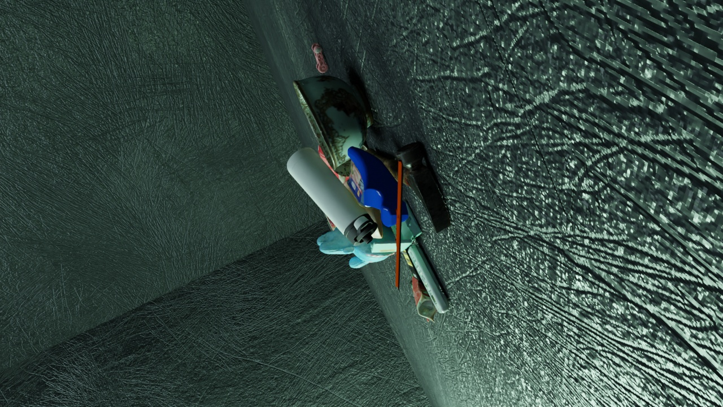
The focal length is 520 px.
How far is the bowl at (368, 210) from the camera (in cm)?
111.2
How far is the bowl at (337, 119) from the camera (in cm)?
85.8
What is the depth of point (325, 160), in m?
1.266
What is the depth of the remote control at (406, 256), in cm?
109.9
